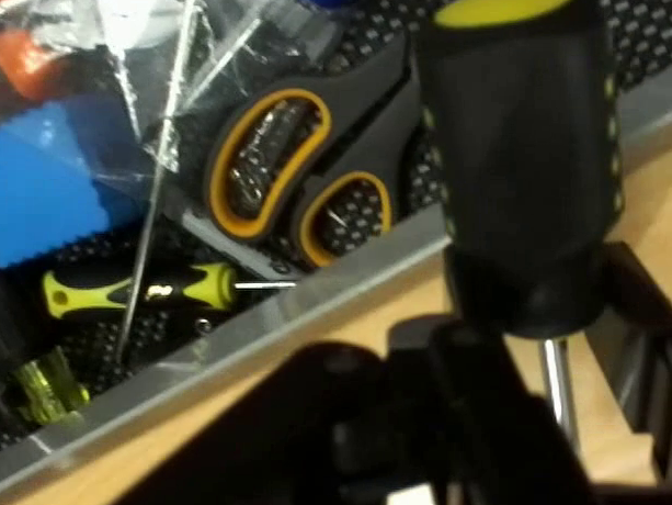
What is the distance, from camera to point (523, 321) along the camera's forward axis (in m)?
0.151

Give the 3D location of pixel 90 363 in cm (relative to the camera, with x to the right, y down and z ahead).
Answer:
(-10.3, 4.8, 35.6)

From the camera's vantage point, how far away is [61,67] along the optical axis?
315 millimetres

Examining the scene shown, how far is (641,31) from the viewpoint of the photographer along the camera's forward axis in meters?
0.274

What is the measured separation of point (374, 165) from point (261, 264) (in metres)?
0.062

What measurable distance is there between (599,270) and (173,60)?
20.0 centimetres

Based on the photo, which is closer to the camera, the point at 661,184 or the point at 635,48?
the point at 661,184

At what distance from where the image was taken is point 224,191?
314 mm

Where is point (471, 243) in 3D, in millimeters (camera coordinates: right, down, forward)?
(25, -2, 149)

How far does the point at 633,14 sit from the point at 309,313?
15.6cm

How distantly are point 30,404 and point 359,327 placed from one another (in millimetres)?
199

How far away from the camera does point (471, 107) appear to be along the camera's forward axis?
0.451 ft

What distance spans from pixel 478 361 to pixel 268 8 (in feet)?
0.671

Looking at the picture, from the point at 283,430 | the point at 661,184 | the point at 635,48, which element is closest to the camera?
the point at 283,430

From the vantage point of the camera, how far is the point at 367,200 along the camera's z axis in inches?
11.90

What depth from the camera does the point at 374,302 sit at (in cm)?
22.1

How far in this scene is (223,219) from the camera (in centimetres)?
31.2

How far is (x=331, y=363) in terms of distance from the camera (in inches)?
4.75

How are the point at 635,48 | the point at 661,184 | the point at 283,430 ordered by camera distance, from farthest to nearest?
the point at 635,48
the point at 661,184
the point at 283,430

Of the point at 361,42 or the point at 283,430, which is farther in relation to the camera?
the point at 361,42

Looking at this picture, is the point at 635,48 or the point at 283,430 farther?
the point at 635,48

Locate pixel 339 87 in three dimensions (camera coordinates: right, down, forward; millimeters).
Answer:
(2, -58, 288)

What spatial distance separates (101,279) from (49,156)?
51mm
